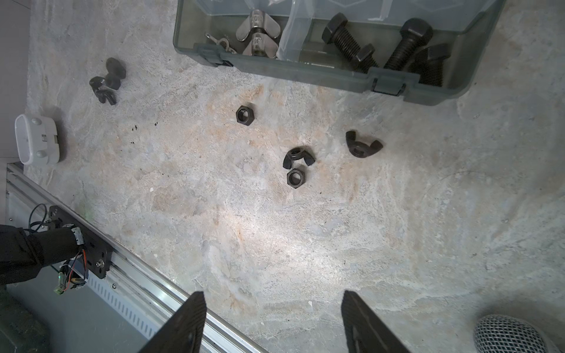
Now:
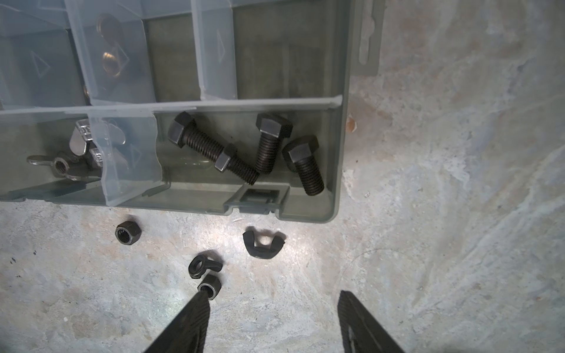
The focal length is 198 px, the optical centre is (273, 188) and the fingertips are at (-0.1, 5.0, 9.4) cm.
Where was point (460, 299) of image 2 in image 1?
[547, 241]
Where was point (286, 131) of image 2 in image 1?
[427, 37]
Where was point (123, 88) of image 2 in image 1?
out of view
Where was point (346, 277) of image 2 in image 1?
[430, 195]
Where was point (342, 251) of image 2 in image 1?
[434, 167]
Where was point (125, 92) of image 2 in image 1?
out of view
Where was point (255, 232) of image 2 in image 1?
[356, 135]
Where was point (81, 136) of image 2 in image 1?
[250, 24]
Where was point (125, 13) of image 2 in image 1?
out of view
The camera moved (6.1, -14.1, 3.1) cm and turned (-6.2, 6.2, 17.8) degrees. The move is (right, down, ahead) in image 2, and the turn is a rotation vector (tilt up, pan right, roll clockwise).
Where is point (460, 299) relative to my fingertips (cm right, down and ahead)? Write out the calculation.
Match in image 1: (547, 241)
Lens distortion: small
With the camera's turn undone = (547, 241) rotated by (6.2, -6.2, -17.8) degrees = (492, 142)
Parallax in y = 142 − 299 = -157 px
Pixels from centre = 142 − 188 = -46 px
Depth = (focal length × move down − pixels from centre × move ahead) / parallax = (198 × (-14.1) − (-46) × 3.1) / (-157) = (-2791.8 − (-142.6)) / (-157) = -2649.2 / (-157) = 16.9 cm
Right of the camera ≈ 16.0 cm
Down from the camera ≈ 8.8 cm
Offset = (right, down, depth) − fingertips = (16.0, 8.8, 16.9) − (-0.1, 5.0, 9.4) = (16.1, 3.8, 7.5) cm
Between the fingers? no
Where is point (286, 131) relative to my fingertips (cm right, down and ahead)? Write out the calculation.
Match in image 1: (427, 37)
Lens distortion: small
With the camera's turn undone = (427, 37) rotated by (6.2, -6.2, -17.8) degrees = (352, -28)
Parallax in y = -28 − 131 = -159 px
Pixels from centre = -28 − 188 = -216 px
Depth = (focal length × move down − pixels from centre × move ahead) / parallax = (198 × (-14.1) − (-216) × 3.1) / (-159) = (-2791.8 − (-669.6)) / (-159) = -2122.2 / (-159) = 13.3 cm
Right of the camera ≈ 0.9 cm
Down from the camera ≈ -3.6 cm
Offset = (right, down, depth) − fingertips = (0.9, -3.6, 13.3) − (-0.1, 5.0, 9.4) = (1.0, -8.6, 3.9) cm
Between the fingers? no
